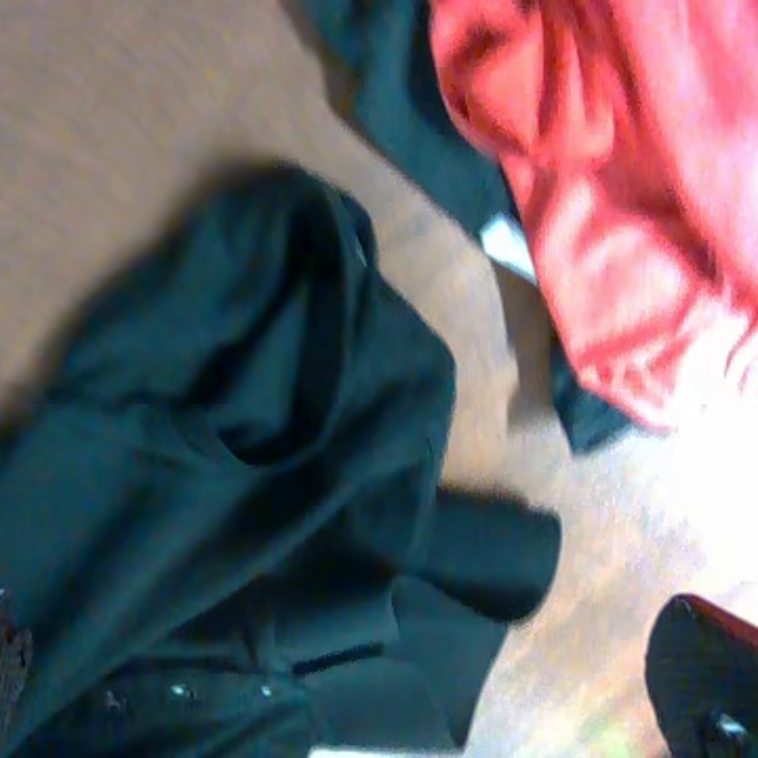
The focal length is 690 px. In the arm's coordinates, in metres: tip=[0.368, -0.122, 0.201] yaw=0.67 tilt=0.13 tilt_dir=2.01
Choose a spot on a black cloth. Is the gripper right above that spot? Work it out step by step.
Black cloth: pixel (373, 30)
Where the gripper would land: (321, 329)
Error right in the picture ≈ 0.019 m
Error up in the picture ≈ 0.108 m
Picture right, in the arm's axes = (cos(yaw), sin(yaw)) = (cos(0.67), sin(0.67)) = (0.784, 0.621)
Picture up, in the arm's axes = (-sin(yaw), cos(yaw)) = (-0.621, 0.784)
Move = error right * picture right + error up * picture up = 0.019 * (0.784, 0.621) + 0.108 * (-0.621, 0.784) = (-0.052, 0.096) m
New position = tip + move = (0.368, -0.122) + (-0.052, 0.096) = (0.316, -0.026) m
Length of the move = sqrt((-0.052)^2 + 0.096^2) = 0.109 m
Lined up (within 0.02 m)? 0.109 >= 0.02, so no
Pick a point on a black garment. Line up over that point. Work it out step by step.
Black garment: pixel (238, 569)
Where the gripper would land: (321, 329)
Error right in the picture ≈ -0.037 m
Error up in the picture ≈ -0.115 m
Picture right, in the arm's axes = (cos(yaw), sin(yaw)) = (cos(0.67), sin(0.67)) = (0.784, 0.621)
Picture up, in the arm's axes = (-sin(yaw), cos(yaw)) = (-0.621, 0.784)
Move = error right * picture right + error up * picture up = -0.037 * (0.784, 0.621) + (-0.115) * (-0.621, 0.784) = (0.042, -0.113) m
New position = tip + move = (0.368, -0.122) + (0.042, -0.113) = (0.410, -0.235) m
Length of the move = sqrt(0.042^2 + (-0.113)^2) = 0.121 m
Lined up already (within 0.02 m)? 0.121 >= 0.02, so no
